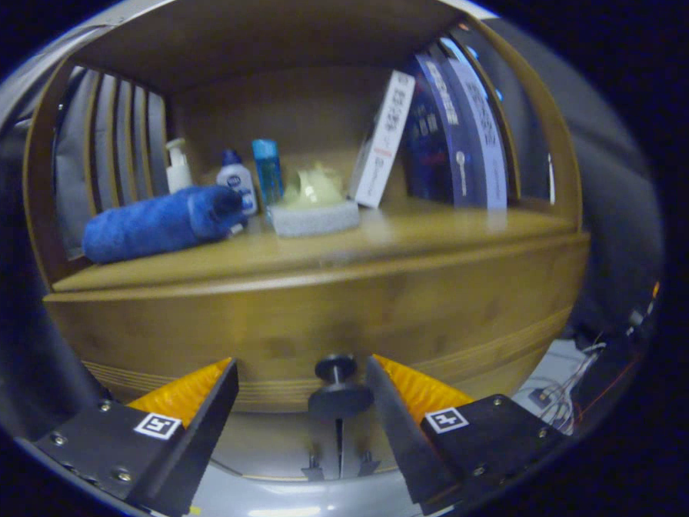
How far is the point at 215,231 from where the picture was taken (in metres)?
0.199

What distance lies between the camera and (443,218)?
20.7 centimetres

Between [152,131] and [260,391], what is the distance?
49.9 centimetres

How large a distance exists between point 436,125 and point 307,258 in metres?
0.289

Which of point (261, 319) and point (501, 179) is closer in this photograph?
point (261, 319)

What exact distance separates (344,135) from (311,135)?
0.064 metres

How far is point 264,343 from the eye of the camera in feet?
0.420

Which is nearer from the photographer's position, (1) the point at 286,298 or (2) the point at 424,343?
(1) the point at 286,298

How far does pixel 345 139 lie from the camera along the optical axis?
440 mm

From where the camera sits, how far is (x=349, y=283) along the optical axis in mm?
128

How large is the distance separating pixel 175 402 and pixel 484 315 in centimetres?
18.9

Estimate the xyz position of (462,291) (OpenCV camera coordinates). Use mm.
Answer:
(74, 22, 142)

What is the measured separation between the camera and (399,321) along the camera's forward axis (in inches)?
5.46

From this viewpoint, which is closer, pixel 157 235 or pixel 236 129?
pixel 157 235

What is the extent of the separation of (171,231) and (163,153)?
314 millimetres

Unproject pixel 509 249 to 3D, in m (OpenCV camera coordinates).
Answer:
(0.115, -0.008, 0.147)

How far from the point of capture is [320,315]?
0.129 m

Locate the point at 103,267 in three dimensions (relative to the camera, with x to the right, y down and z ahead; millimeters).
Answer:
(-225, 7, 156)

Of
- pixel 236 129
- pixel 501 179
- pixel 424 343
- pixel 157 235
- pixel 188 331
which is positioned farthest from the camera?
pixel 236 129

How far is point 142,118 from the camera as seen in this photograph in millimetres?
250

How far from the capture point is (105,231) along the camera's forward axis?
0.152 m

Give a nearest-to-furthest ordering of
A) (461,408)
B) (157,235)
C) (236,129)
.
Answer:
(461,408) < (157,235) < (236,129)

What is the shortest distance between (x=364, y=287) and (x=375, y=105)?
1.590ft
